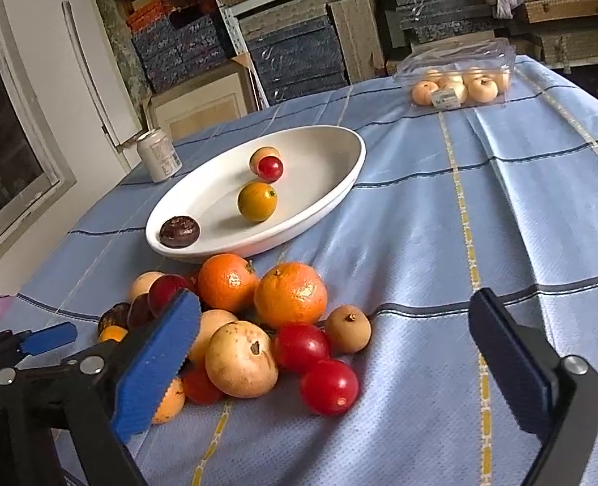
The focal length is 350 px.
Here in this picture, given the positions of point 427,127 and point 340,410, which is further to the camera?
point 427,127

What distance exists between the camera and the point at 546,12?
776mm

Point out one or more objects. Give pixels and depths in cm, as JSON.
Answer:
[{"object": "blue checked tablecloth", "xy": [537, 222], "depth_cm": 21.2}]

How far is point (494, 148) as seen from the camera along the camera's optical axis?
30.3 cm

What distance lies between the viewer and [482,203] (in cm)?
25.4

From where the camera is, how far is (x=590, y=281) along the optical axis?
15.8 cm

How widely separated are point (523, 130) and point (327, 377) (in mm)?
332

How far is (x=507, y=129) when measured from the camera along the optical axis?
32.2cm

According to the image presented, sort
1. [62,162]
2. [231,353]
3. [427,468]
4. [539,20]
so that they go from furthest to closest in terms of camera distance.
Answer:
[62,162]
[539,20]
[231,353]
[427,468]

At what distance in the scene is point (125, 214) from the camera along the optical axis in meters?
0.53

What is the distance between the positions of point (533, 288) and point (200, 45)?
1.69 m

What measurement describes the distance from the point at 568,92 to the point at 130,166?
175.7 cm

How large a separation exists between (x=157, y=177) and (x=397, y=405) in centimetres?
56.0

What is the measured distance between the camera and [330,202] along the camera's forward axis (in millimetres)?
290

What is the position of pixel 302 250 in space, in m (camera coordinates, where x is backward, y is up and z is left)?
(-0.297, -0.006, -0.003)

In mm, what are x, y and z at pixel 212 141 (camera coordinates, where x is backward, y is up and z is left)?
(-679, 203, 182)

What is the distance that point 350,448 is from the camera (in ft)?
0.49

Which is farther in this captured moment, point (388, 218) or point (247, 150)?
point (247, 150)
